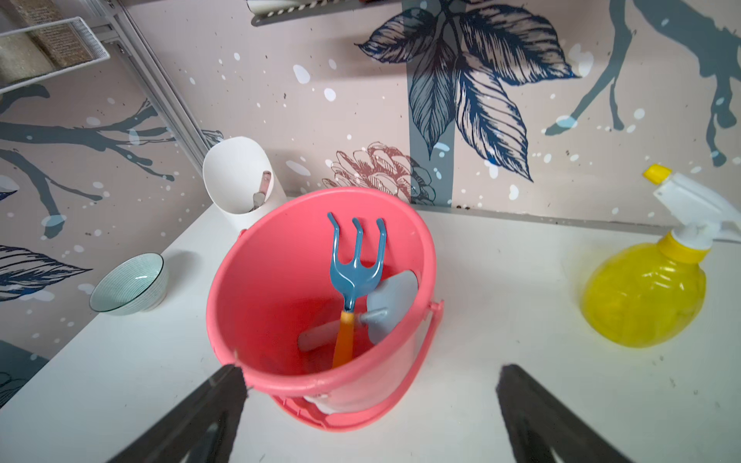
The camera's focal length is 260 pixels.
Q: Looking down the gripper's axis, how far ahead of the tips is the yellow spray bottle?
(a) 3.1 inches
(b) 6.0 inches
A: b
Q: Which direction and how far sideways to align the fingertips with the yellow spray bottle?
(a) right by 11.0 inches
(b) left by 11.0 inches
A: a
